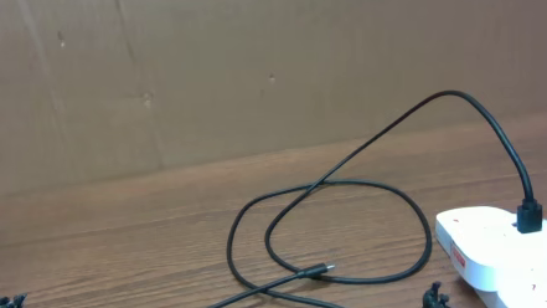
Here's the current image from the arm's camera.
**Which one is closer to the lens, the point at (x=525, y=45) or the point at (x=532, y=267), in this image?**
Between the point at (x=525, y=45) and the point at (x=532, y=267), the lens is nearest to the point at (x=532, y=267).

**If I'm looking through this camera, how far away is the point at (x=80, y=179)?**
From the look of it, the point at (x=80, y=179) is 646mm from the camera.

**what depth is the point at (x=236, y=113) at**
The point at (x=236, y=113) lies at roughly 616mm from the camera.

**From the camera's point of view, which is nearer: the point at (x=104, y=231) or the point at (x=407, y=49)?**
Between the point at (x=104, y=231) and the point at (x=407, y=49), the one that comes first in depth is the point at (x=104, y=231).

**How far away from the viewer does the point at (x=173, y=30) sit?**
The point at (x=173, y=30) lies at roughly 565mm from the camera.

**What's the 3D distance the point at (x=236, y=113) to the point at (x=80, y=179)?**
As the crow flies, the point at (x=236, y=113) to the point at (x=80, y=179) is 291mm.

